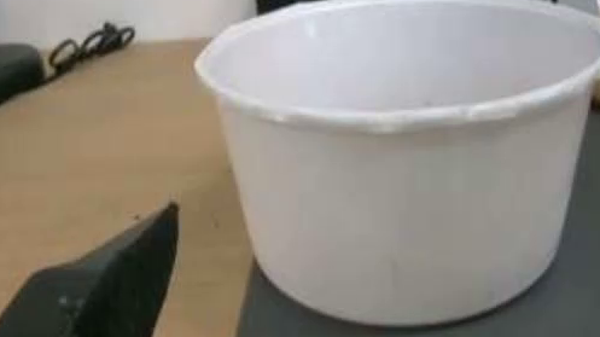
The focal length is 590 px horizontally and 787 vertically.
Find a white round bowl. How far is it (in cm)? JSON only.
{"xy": [402, 127], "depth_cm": 23.3}
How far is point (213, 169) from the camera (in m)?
0.47
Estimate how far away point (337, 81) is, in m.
0.42
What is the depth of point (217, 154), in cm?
49.6
